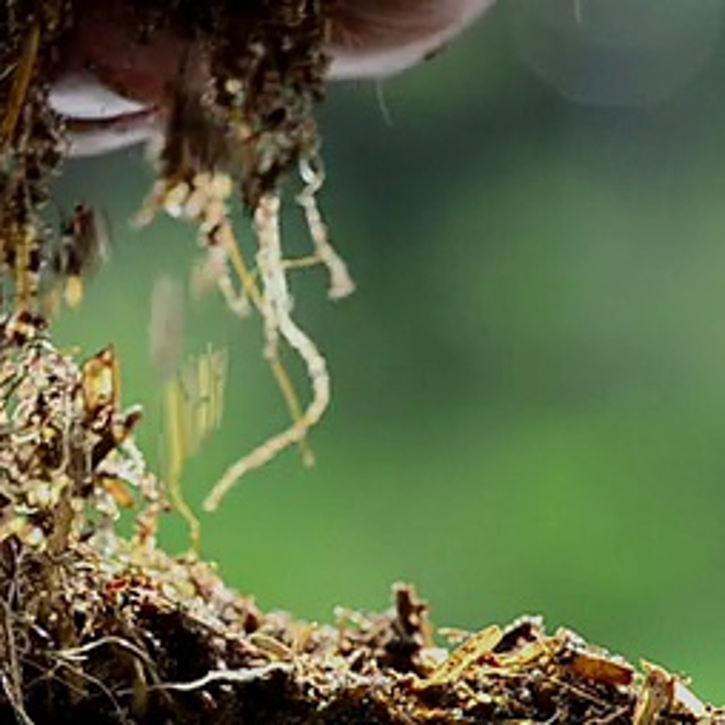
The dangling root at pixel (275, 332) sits 11.5 in from the camera.
